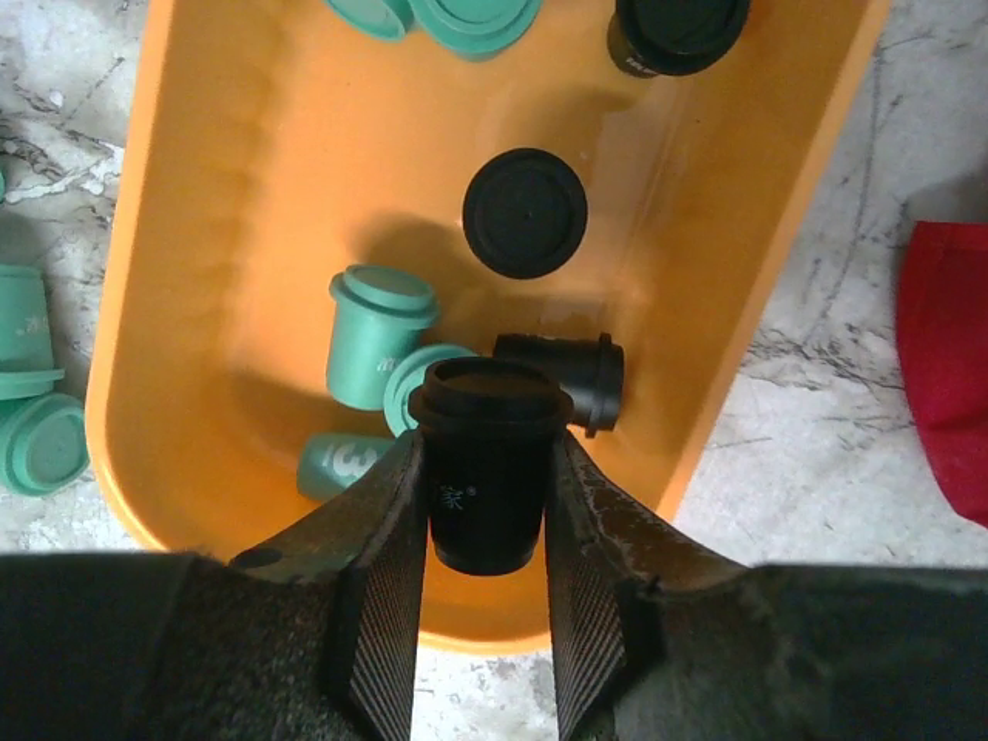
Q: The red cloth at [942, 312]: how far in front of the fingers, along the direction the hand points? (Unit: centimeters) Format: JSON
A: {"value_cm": 7.1}
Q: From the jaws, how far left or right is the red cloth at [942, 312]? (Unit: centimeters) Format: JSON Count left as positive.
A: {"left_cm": -16.3}
